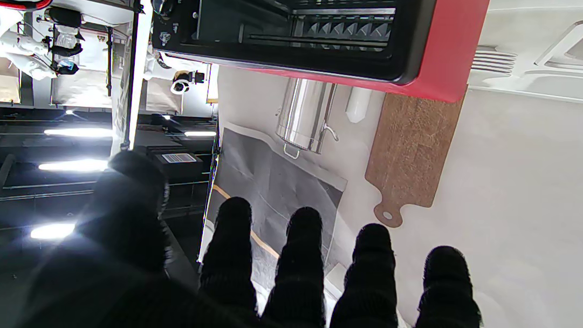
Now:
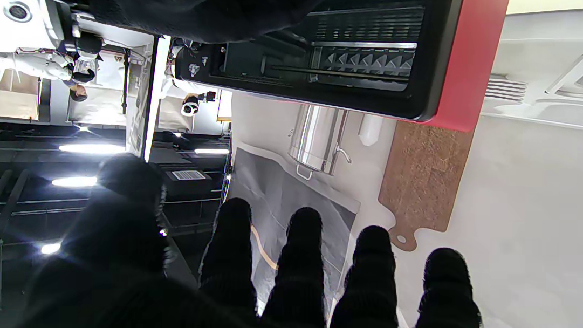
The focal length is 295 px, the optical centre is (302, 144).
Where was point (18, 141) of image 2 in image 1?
[0, 125]
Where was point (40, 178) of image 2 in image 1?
[26, 162]
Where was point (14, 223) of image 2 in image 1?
[1, 208]
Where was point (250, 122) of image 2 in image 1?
[237, 102]
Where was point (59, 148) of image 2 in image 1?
[44, 132]
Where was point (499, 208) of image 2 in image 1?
[485, 183]
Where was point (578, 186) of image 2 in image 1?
[564, 159]
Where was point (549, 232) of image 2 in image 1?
[534, 205]
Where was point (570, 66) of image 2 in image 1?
[560, 36]
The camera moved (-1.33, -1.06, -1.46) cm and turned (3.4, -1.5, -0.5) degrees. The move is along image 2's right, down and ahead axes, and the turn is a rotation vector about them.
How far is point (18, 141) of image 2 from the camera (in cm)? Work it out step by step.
Match in image 1: (0, 125)
Lens distortion: too large to triangulate
Estimated depth ≈ 325.7 cm
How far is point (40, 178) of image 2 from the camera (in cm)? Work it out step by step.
Match in image 1: (26, 162)
Lens distortion: small
Corrected for the turn = (26, 162) rotated by (-3.4, 1.5, 0.5) degrees = (39, 177)
Disparity in x = 39 − 40 = -1 px, too small to triangulate
Estimated depth ≈ 318.3 cm
